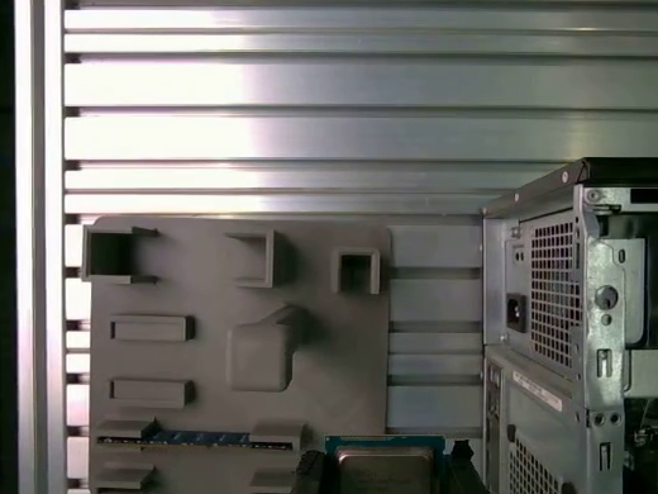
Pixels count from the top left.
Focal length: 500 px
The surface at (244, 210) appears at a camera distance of 37.9 centimeters.
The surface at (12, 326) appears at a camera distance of 125.3 centimeters.
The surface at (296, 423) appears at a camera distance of 36.3 centimeters.
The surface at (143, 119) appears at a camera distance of 38.6 centimeters.
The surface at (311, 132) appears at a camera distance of 37.8 centimeters.
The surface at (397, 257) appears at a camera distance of 37.1 centimeters.
